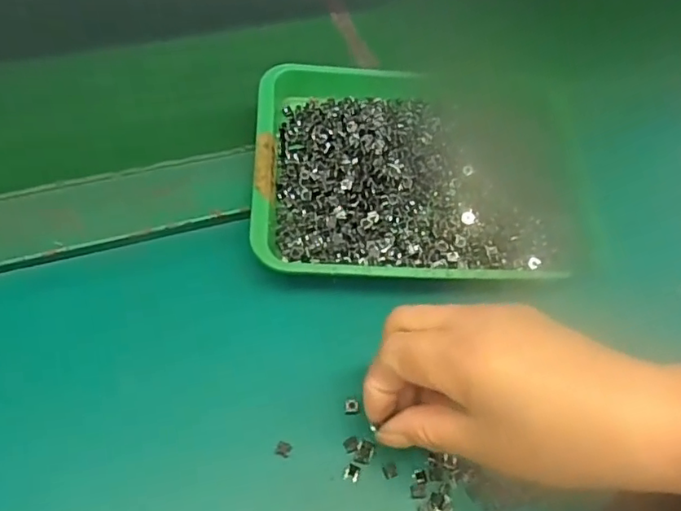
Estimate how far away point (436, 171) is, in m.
0.371
